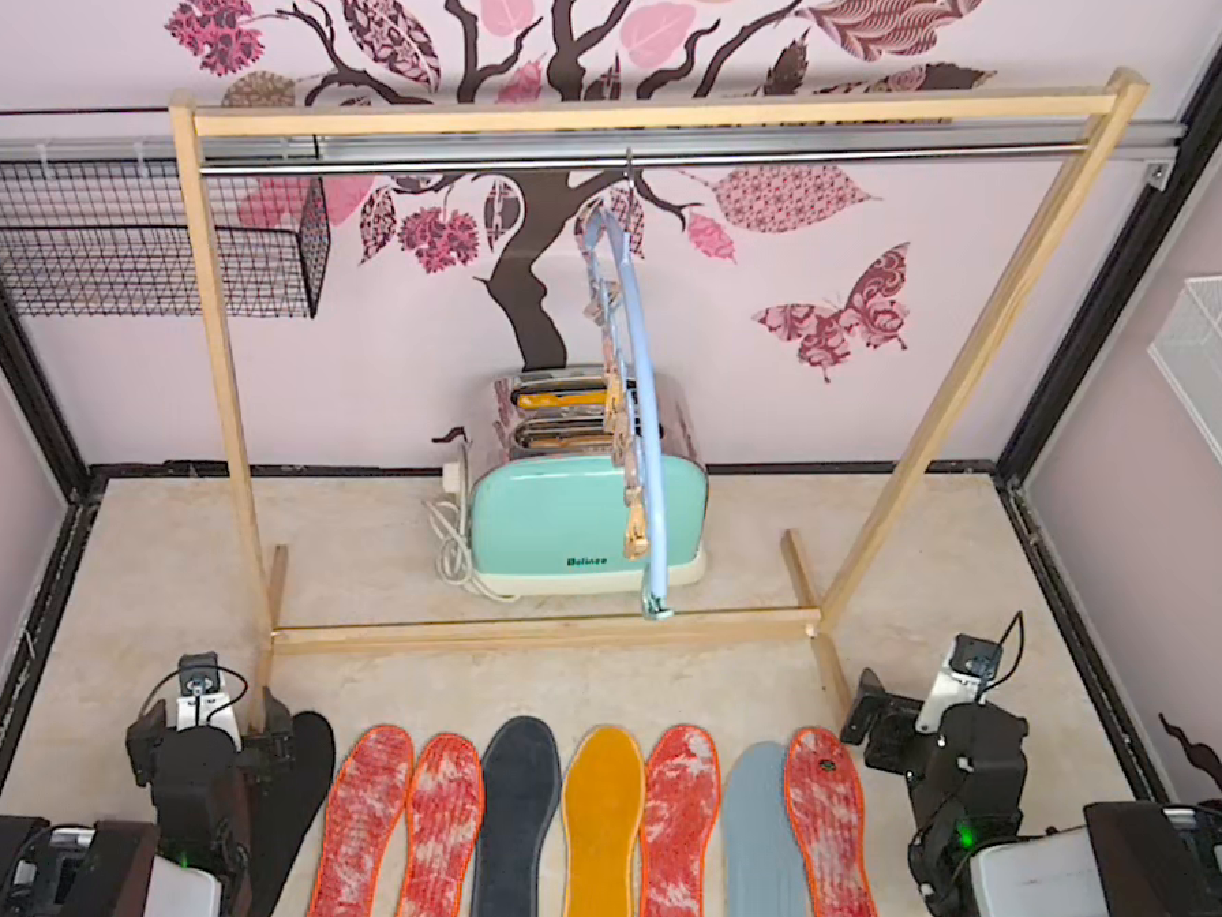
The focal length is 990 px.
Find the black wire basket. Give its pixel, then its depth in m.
(68, 259), 1.076 m
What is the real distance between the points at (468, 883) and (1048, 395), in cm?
87.5
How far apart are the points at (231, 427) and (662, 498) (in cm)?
36.7
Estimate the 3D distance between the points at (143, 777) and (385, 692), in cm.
26.9
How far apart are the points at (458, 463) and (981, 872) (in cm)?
63.3
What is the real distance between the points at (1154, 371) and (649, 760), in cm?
60.6
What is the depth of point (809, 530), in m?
1.185
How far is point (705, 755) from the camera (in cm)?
97.9
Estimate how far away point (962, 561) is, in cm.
113.8
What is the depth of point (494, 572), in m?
1.070
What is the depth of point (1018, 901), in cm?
65.5
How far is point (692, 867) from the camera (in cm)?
90.7
